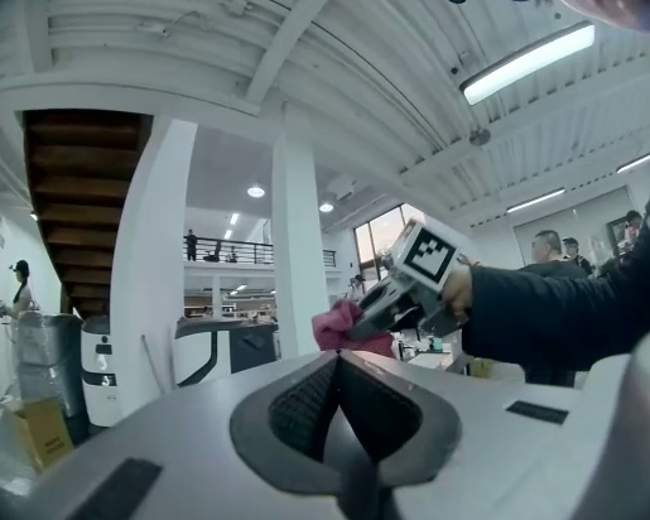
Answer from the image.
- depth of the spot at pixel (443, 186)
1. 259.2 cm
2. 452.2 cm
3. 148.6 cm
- 1.
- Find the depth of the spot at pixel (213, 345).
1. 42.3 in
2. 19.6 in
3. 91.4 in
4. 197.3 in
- 1.
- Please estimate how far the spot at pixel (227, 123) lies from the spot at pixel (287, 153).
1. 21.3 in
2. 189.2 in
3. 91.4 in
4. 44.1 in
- 1.
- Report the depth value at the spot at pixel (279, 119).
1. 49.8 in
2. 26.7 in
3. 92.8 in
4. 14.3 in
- 1.
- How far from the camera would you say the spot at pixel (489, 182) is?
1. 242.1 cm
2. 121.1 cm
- 1.
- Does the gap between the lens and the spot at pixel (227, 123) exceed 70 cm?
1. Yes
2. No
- 1.
